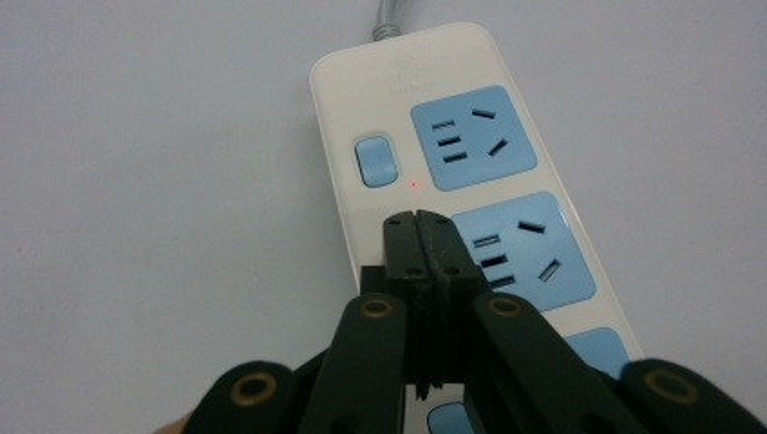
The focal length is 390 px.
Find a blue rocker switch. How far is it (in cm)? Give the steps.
Location: (375, 161)
Edge pixels: (358, 166), (391, 157)
Span in the image = sqrt((391 - 358)**2 + (166 - 157)**2) = 34 px
True span ~ 1.1 cm
Depth = focal length * true span / span in the image = 390 * 1.1 / 34 = 12.6 cm
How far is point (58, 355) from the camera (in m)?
0.140
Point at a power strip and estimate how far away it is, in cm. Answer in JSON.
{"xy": [453, 172], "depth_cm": 12.4}
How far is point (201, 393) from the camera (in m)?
0.133
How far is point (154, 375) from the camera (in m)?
0.136
